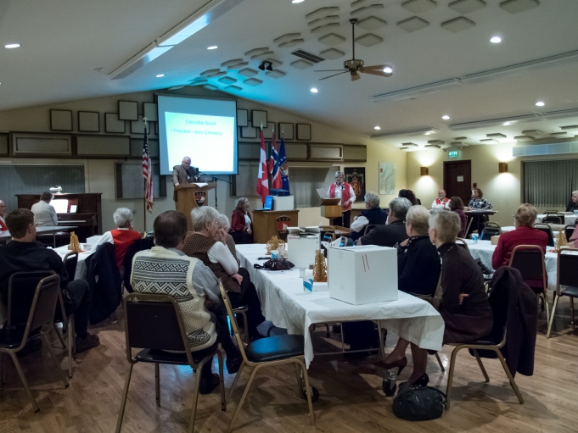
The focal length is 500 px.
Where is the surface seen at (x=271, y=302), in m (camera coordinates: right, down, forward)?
(-0.13, 0.61, 3.55)

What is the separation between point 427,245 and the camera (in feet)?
11.1

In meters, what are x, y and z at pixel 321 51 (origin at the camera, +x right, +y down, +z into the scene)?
(0.54, -2.75, 8.28)

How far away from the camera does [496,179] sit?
44.0ft

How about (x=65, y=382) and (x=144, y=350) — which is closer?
(x=144, y=350)

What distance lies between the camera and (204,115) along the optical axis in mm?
11640

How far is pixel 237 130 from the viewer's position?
12.4 meters

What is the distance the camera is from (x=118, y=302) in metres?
4.74

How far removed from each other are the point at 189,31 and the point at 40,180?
19.3ft

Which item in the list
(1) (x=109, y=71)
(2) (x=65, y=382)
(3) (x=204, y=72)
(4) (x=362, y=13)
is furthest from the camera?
(3) (x=204, y=72)

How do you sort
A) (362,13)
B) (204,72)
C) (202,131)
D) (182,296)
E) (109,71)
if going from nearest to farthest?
1. (182,296)
2. (362,13)
3. (109,71)
4. (204,72)
5. (202,131)

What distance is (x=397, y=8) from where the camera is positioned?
6.61m

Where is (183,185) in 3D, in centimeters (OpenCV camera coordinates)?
(-193, -58, 918)

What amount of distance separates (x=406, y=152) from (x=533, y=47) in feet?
26.9

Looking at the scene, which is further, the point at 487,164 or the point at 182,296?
the point at 487,164

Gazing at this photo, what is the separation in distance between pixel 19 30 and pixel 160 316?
12.3ft

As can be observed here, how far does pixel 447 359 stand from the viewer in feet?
13.2

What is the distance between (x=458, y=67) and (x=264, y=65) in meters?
3.37

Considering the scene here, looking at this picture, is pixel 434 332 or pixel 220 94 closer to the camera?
pixel 434 332

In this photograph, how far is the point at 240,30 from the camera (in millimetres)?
6879

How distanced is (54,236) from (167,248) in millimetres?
5084

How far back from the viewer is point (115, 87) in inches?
390

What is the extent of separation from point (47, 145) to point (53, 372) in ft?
24.7
